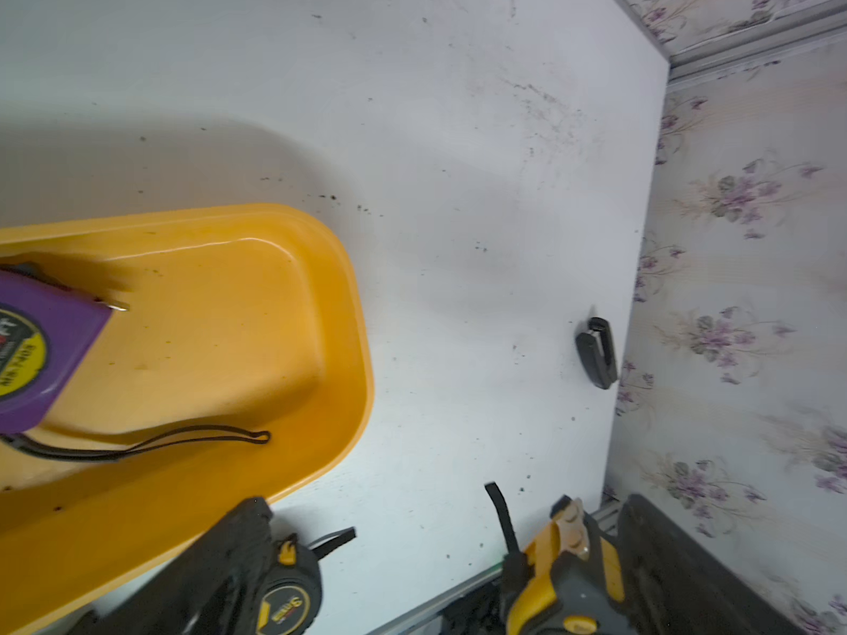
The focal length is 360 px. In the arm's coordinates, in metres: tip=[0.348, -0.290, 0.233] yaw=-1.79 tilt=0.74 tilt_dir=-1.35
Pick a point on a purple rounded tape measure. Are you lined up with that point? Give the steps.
Purple rounded tape measure: pixel (17, 328)
Spot straight below the gripper: (254, 342)
Gap right in the picture: about -0.104 m
Gap up in the picture: about 0.030 m
Picture right, in the arm's axes = (cos(yaw), sin(yaw)) = (cos(-1.79), sin(-1.79)) = (-0.217, -0.976)
Picture up, in the arm's axes = (-sin(yaw), cos(yaw)) = (0.976, -0.217)
Move = gap right * picture right + gap up * picture up = -0.104 * (-0.217, -0.976) + 0.030 * (0.976, -0.217) = (0.052, 0.095) m
Target = tip + move = (0.348, -0.290) + (0.052, 0.095) = (0.400, -0.195) m
Length of the move = sqrt(0.052^2 + 0.095^2) = 0.108 m
Lined up (within 0.02 m)? 0.108 >= 0.02, so no
